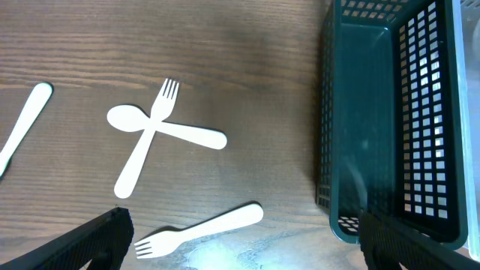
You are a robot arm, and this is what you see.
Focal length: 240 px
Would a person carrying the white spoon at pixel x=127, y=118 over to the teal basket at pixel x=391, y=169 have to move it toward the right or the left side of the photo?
right
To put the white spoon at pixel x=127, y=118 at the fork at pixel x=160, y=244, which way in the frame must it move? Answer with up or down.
down
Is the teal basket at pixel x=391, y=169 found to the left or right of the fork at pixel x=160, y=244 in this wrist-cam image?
right
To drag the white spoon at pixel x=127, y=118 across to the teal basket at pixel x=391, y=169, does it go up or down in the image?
down
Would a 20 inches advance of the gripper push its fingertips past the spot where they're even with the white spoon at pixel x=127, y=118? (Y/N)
Y.
